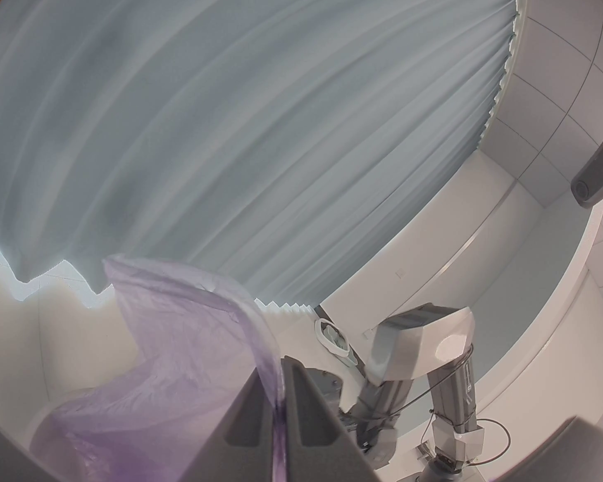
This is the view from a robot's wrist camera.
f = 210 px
Need depth of pixel (x=104, y=329) from the camera. Tell me briefly.
=> Pixel (x=104, y=329) sits about 15.9 inches away.
Need depth of pixel (x=336, y=93) from the camera. Tell me briefly.
=> Pixel (x=336, y=93) sits about 20.7 inches away.
Need depth of pixel (x=320, y=104) from the camera. Tell me briefly.
=> Pixel (x=320, y=104) sits about 21.0 inches away.
Need depth of pixel (x=398, y=290) from the camera. Tell me briefly.
=> Pixel (x=398, y=290) sits about 74.3 inches away.
Need depth of pixel (x=462, y=263) from the camera. Tell me briefly.
=> Pixel (x=462, y=263) sits about 69.6 inches away.
Need depth of pixel (x=319, y=84) from the camera. Tell me briefly.
=> Pixel (x=319, y=84) sits about 19.8 inches away.
